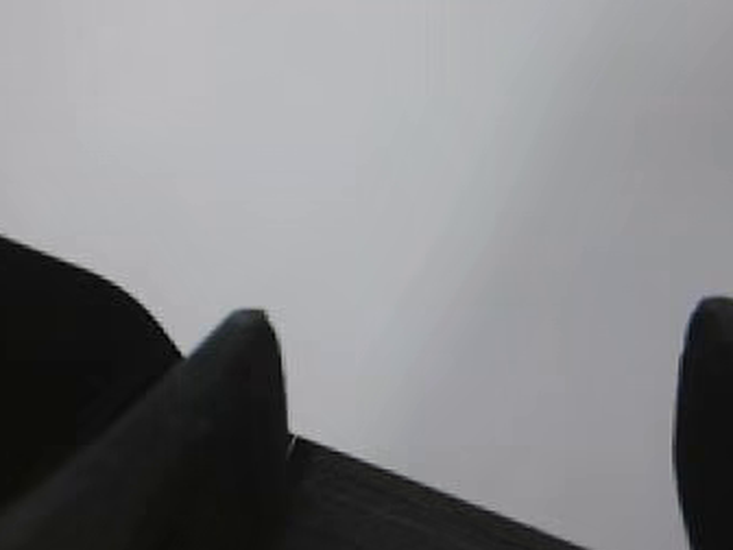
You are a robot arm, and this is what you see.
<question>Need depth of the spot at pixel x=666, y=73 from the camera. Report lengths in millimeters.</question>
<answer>around 301 mm</answer>
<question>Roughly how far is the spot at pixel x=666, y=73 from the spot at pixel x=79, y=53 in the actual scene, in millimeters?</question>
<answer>around 167 mm</answer>
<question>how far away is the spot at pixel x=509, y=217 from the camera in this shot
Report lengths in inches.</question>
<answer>around 12.4 in</answer>
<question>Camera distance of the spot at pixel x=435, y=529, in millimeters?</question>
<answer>around 1249 mm</answer>
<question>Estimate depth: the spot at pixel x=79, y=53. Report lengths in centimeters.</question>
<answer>around 30.8 cm</answer>
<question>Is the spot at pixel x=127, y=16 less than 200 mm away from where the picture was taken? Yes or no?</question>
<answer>no</answer>
